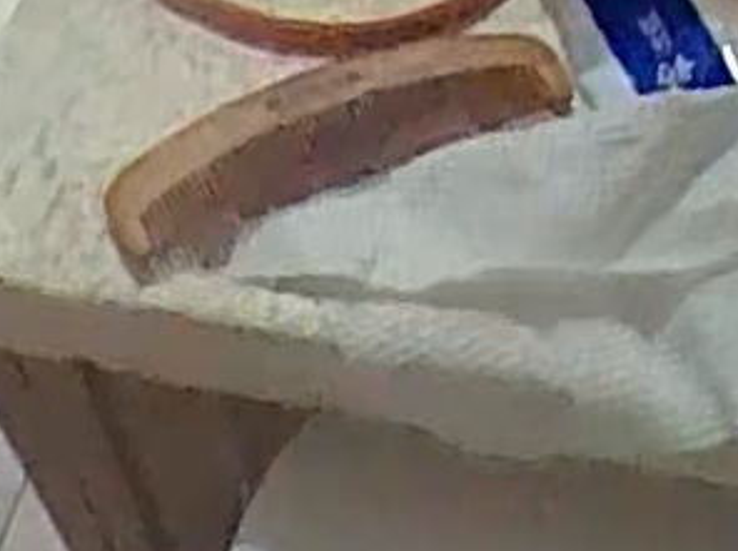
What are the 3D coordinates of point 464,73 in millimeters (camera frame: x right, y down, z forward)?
(32, -66, 557)

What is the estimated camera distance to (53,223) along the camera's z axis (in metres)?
0.55

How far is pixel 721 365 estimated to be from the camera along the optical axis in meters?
0.48

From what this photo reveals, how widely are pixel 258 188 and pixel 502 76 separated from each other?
88 millimetres

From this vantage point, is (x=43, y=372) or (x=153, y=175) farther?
(x=43, y=372)

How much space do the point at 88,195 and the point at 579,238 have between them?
16.1 centimetres

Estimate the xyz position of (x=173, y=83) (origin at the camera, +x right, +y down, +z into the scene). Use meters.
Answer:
(-0.066, -0.065, 0.581)

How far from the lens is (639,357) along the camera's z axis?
49.1 cm

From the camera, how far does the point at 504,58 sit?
0.56 m

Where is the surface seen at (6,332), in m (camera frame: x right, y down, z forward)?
(-0.117, 0.019, 0.560)

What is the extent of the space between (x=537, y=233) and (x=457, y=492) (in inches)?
3.55

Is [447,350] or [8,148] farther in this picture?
[8,148]

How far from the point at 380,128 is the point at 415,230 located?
0.04m

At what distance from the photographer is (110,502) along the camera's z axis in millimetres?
761

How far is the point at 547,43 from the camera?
1.861 feet

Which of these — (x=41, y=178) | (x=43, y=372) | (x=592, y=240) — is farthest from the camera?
(x=43, y=372)

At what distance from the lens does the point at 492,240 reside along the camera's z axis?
516 mm

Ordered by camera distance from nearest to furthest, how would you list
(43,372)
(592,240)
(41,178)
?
(592,240) < (41,178) < (43,372)

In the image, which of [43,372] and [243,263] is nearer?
[243,263]

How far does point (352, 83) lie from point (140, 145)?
0.07m

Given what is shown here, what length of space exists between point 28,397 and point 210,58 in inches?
8.58

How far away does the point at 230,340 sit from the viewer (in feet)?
1.73

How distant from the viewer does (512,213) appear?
51.8cm
